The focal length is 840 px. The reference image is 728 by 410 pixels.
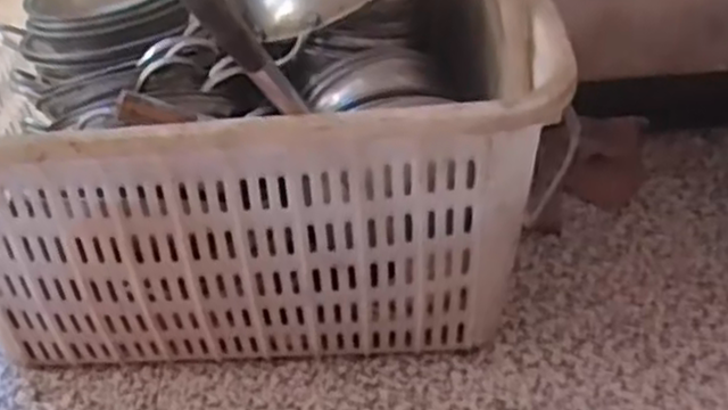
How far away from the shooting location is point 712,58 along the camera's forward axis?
1.297 m

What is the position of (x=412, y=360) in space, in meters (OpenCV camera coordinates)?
(0.056, 0.186, 1.009)

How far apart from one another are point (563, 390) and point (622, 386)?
0.065m

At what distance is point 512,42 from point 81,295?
532 mm

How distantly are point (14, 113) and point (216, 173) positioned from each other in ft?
1.574

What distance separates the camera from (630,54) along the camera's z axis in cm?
128.2

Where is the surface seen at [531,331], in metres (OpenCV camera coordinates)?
(0.201, 0.155, 1.043)

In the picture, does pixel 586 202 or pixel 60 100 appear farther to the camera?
pixel 586 202

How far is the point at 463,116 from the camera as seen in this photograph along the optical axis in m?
0.754

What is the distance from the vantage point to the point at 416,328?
0.960m

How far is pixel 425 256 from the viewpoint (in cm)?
88.1

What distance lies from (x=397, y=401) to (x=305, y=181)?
1.008ft

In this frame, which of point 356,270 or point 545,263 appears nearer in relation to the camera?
point 356,270

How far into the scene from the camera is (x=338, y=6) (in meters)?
0.937

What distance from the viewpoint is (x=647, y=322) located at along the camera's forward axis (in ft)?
3.445

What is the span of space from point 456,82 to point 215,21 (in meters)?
0.533

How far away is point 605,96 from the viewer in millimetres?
1380

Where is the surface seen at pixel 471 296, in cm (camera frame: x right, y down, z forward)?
(11.5, 10.0, 93.0)

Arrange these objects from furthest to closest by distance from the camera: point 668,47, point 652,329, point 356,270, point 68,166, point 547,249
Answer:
point 668,47 → point 547,249 → point 652,329 → point 356,270 → point 68,166

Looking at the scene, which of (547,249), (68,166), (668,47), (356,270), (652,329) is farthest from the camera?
(668,47)

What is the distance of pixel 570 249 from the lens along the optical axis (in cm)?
116.0

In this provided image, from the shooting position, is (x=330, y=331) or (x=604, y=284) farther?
(x=604, y=284)

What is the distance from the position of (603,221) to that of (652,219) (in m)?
0.064
